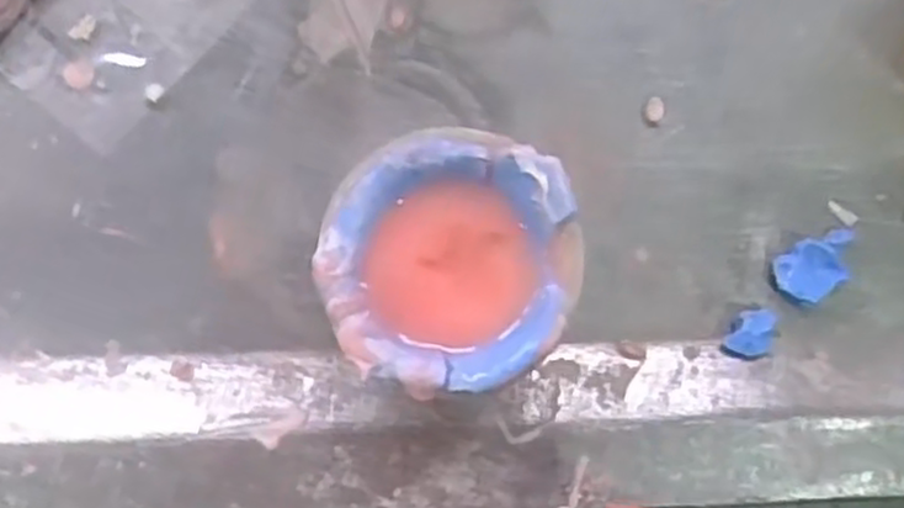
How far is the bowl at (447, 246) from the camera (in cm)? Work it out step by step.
Edges: (311, 264), (583, 264)
True size: about 5.2 cm
Size in pixels = 583 - 311 = 272 px
Focal length: about 900 px
Depth = focal length * true size / size in pixels = 900 * 5.2 / 272 = 17.2 cm
